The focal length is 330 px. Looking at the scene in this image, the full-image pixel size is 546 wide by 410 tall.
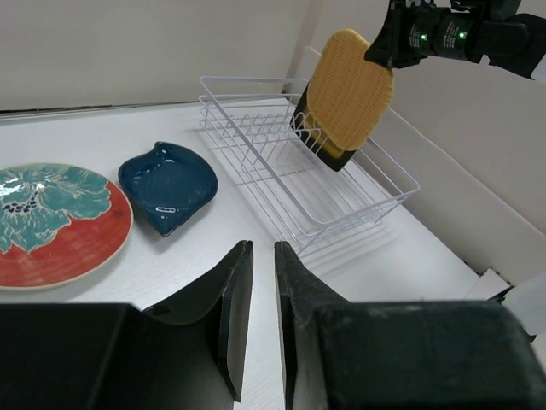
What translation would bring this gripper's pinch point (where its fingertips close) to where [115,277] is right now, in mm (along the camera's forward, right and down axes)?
(294, -208, 74)

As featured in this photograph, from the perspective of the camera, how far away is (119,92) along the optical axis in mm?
694

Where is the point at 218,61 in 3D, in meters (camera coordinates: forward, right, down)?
(0.801, -0.136, -0.358)

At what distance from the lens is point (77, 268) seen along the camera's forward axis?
0.414 meters

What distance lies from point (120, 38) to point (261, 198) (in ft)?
1.314

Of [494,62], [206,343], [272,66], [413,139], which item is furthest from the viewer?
[272,66]

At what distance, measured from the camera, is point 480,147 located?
27.58 inches

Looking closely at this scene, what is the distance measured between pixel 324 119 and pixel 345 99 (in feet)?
0.243

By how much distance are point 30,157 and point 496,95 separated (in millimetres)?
849

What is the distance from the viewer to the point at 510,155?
0.667m

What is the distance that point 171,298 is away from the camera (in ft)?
0.276

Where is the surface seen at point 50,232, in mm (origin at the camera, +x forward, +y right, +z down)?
(441, -300, 31)

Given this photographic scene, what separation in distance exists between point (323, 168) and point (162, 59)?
43.0 cm

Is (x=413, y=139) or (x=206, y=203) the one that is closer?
(x=206, y=203)

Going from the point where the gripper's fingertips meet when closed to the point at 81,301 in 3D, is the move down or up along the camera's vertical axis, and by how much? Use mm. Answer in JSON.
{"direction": "down", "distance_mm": 96}

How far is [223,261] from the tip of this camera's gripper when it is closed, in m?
0.037

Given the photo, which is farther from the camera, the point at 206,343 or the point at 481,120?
the point at 481,120

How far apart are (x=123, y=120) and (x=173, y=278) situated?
0.373m

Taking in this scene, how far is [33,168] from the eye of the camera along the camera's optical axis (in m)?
0.485

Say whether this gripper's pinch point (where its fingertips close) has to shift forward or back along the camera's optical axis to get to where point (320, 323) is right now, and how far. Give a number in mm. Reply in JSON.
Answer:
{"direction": "back", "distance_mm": 113}

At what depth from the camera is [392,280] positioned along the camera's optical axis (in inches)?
24.53

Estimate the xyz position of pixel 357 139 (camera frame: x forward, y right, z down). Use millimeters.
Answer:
(654, 162, -137)

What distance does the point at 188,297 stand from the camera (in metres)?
0.083

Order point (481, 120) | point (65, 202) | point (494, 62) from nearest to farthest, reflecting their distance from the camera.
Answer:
point (494, 62), point (65, 202), point (481, 120)

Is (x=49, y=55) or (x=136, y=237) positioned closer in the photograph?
(x=136, y=237)

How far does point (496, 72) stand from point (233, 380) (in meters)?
0.769

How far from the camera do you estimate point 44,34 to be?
0.542m
